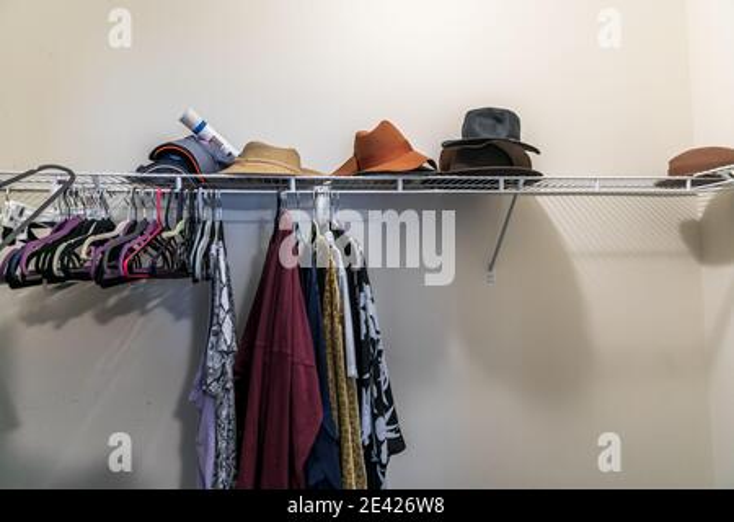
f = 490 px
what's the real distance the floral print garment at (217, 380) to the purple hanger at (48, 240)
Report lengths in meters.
0.63m.
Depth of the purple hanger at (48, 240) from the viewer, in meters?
1.42m.
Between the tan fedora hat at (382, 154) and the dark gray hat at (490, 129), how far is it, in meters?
0.39m.
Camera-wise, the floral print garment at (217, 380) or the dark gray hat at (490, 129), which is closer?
The floral print garment.
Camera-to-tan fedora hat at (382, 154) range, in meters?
1.63m.
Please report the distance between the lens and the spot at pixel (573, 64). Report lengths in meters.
1.91m.
